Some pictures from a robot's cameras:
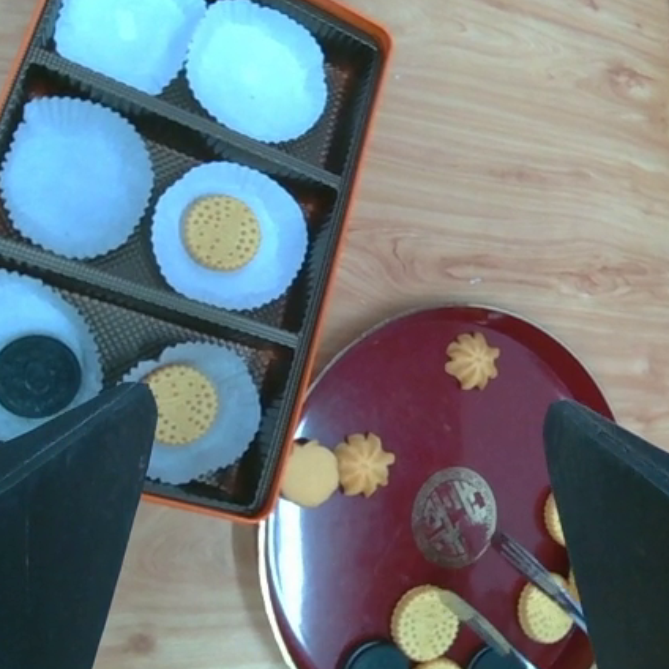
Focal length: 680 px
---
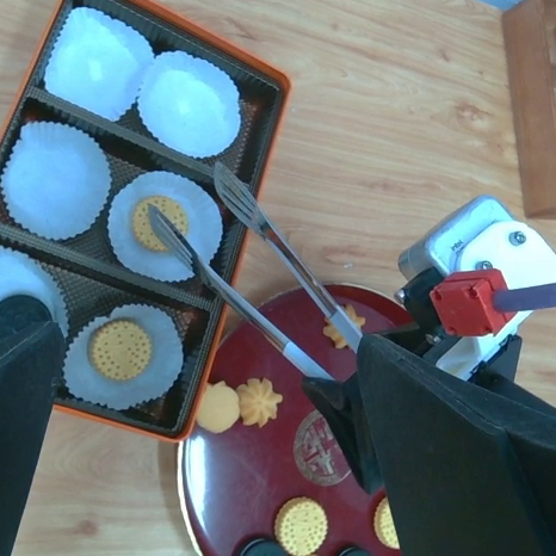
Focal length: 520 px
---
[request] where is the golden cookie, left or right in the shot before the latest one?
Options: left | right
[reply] left
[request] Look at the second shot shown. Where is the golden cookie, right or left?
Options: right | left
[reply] left
